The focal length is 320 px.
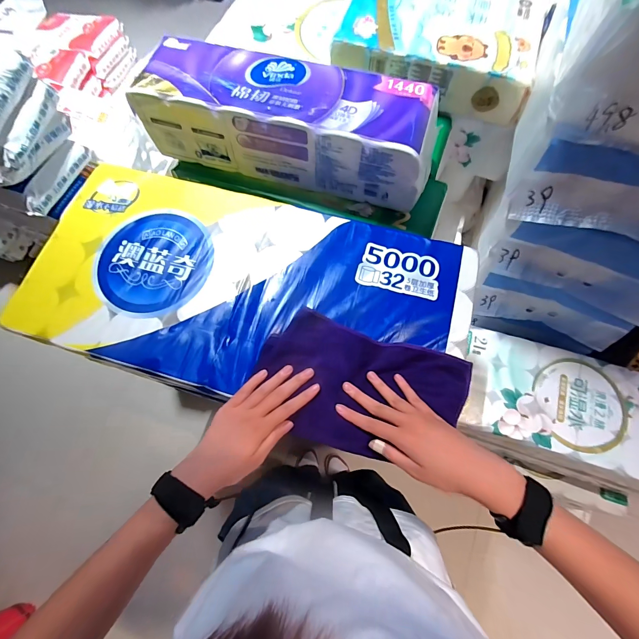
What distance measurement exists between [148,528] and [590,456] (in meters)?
0.826

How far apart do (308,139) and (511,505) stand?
525 mm

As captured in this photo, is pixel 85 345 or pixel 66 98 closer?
pixel 85 345

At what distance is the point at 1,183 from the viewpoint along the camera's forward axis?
1.021 m

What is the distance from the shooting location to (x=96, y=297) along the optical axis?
1.621 ft

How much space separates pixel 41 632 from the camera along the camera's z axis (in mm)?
259

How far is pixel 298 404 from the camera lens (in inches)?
16.33

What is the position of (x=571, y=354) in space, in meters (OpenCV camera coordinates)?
(0.571, 0.079, 0.721)

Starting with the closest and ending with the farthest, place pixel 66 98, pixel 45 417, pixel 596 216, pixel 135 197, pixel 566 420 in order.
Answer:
pixel 596 216
pixel 135 197
pixel 566 420
pixel 66 98
pixel 45 417

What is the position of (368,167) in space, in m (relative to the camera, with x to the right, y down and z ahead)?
(0.076, -0.237, 0.498)

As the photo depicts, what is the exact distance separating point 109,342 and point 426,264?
493 millimetres

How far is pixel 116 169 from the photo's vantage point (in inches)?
22.50

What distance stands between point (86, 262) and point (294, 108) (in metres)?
0.407

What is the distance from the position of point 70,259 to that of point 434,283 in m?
0.575

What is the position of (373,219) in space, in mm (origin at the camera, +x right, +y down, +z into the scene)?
(95, -175, 560)

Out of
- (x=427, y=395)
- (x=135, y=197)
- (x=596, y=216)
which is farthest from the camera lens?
(x=135, y=197)

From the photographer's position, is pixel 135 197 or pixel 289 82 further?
pixel 135 197

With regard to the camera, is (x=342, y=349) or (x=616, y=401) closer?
(x=342, y=349)

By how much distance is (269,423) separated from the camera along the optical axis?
0.401m

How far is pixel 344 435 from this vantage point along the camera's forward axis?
411 millimetres

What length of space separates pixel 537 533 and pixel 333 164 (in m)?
0.527

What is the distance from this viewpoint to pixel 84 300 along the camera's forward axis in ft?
1.620

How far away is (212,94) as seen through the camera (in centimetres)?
48.7
